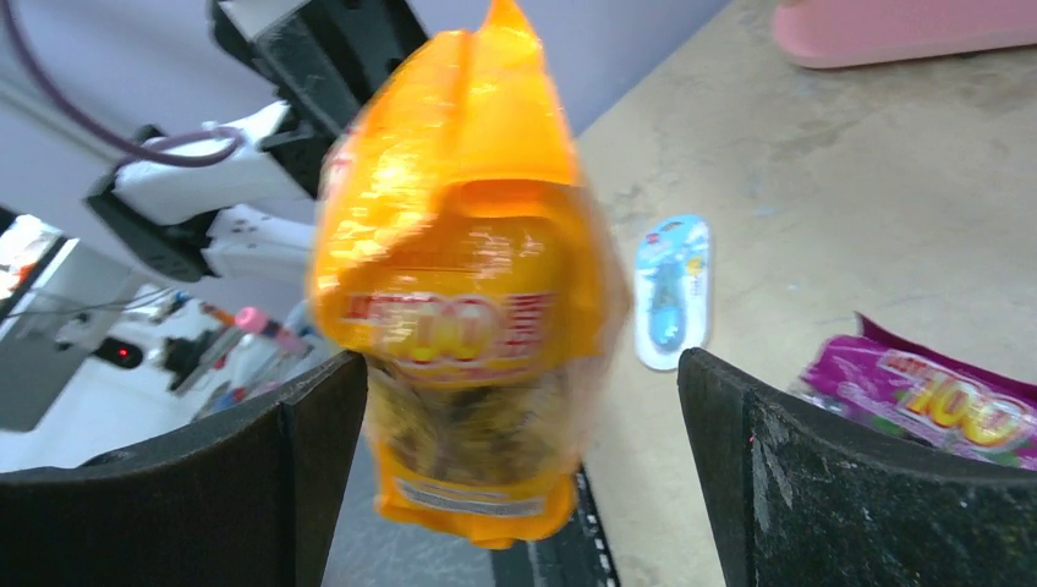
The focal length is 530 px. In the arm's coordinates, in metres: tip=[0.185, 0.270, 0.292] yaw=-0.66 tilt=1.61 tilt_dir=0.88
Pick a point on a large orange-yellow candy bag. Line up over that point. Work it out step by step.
Large orange-yellow candy bag: pixel (470, 292)
Where the gripper would land: (522, 356)
Offset right in the image ≈ 0.011 m (as if seen from straight overhead; perspective puts the point's pixel left of the landing spot)
Offset up in the image ≈ -0.005 m (as if seen from straight overhead; perspective puts the point's pixel above the landing spot)
Image right, in the arm's axes = (cos(yaw), sin(yaw)) = (cos(-0.66), sin(-0.66)) = (0.790, -0.613)
Image up, in the arm's axes = (-sin(yaw), cos(yaw)) = (0.613, 0.790)
Move = offset right × image right + offset up × image up = 0.011 × (0.790, -0.613) + (-0.005) × (0.613, 0.790) = (0.006, -0.011) m
New position = tip + move = (0.185, 0.270) + (0.006, -0.011) = (0.191, 0.259) m
Distance to move = √(0.006² + (-0.011)²) = 0.013 m
Already lined up (within 0.02 m)? 0.013 < 0.02, so yes
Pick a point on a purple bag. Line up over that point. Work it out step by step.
Purple bag: pixel (898, 388)
Where the gripper would land: (522, 356)
Offset right in the image ≈ 0.071 m
Offset up in the image ≈ 0.067 m (as if seen from straight overhead; perspective puts the point's pixel below the landing spot)
Image right, in the arm's axes = (cos(yaw), sin(yaw)) = (cos(-0.66), sin(-0.66)) = (0.790, -0.613)
Image up, in the arm's axes = (-sin(yaw), cos(yaw)) = (0.613, 0.790)
Move = offset right × image right + offset up × image up = 0.071 × (0.790, -0.613) + 0.067 × (0.613, 0.790) = (0.097, 0.009) m
New position = tip + move = (0.185, 0.270) + (0.097, 0.009) = (0.282, 0.279) m
Distance to move = √(0.097² + 0.009²) = 0.097 m
Already lined up (within 0.02 m)? 0.097 ≥ 0.02, so no
